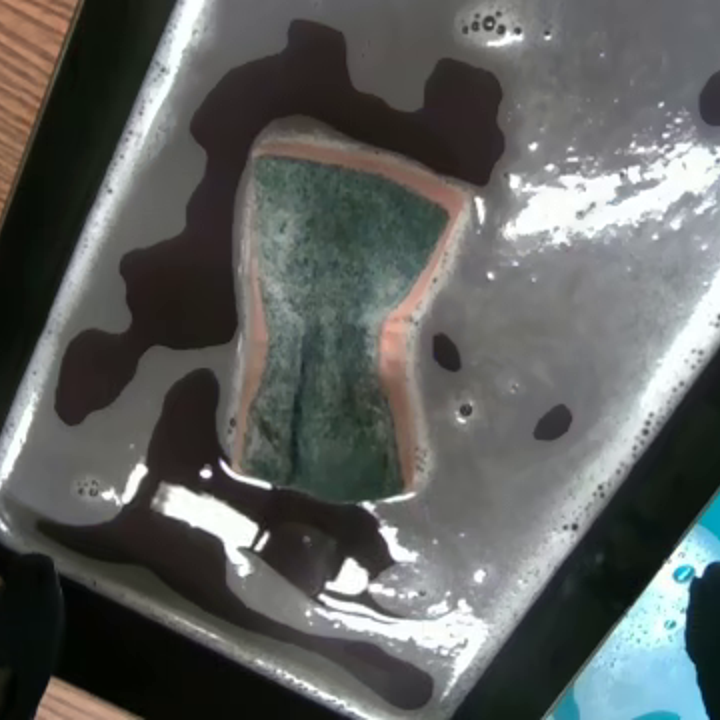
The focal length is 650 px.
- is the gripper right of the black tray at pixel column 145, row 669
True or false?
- True.
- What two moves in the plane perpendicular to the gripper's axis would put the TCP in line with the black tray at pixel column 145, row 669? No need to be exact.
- Left by 7cm, down by 10cm.
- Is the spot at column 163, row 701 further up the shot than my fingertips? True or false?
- False.
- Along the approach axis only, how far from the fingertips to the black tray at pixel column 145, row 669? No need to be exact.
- 7cm.
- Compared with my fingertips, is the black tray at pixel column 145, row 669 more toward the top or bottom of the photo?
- Bottom.
